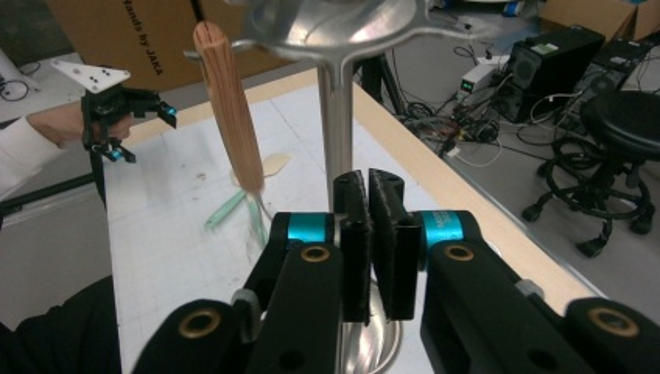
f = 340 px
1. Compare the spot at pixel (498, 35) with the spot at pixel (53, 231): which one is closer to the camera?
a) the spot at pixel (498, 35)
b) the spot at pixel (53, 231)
b) the spot at pixel (53, 231)
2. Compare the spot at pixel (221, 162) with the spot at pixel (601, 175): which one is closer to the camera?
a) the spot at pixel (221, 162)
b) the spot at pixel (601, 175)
a) the spot at pixel (221, 162)
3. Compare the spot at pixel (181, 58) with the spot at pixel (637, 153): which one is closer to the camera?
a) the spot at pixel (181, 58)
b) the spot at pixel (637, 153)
b) the spot at pixel (637, 153)
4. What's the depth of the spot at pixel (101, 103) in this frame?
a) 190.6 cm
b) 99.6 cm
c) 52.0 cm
c) 52.0 cm
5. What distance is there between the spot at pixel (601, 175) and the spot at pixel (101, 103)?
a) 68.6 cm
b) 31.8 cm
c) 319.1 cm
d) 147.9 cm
d) 147.9 cm
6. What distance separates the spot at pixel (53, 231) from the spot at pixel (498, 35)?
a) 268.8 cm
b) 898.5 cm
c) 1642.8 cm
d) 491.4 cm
a) 268.8 cm
